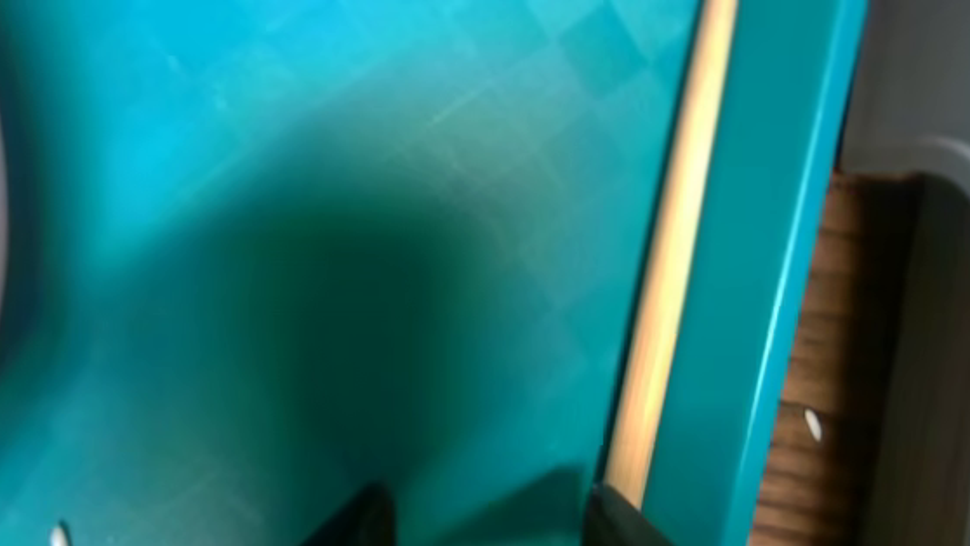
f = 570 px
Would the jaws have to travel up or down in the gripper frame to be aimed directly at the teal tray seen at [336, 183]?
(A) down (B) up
(B)
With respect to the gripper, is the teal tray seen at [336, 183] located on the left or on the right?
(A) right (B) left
(B)
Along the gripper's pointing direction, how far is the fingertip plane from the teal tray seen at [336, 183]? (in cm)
2.1 centimeters
